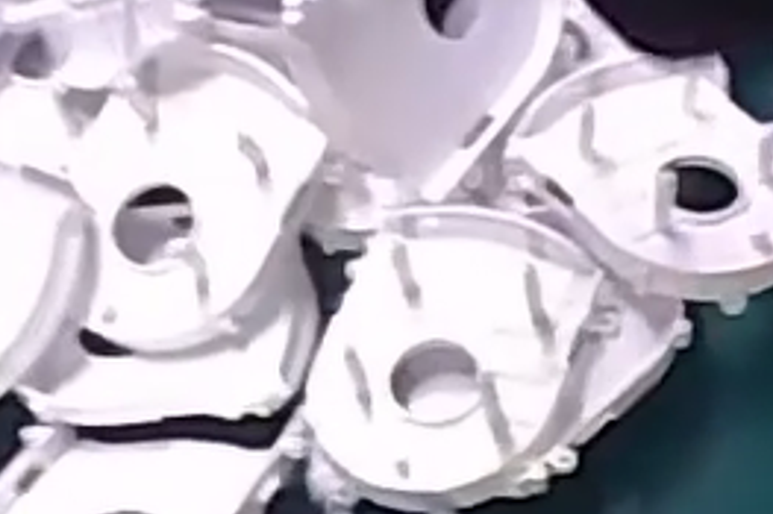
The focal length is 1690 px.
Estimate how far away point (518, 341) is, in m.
0.430
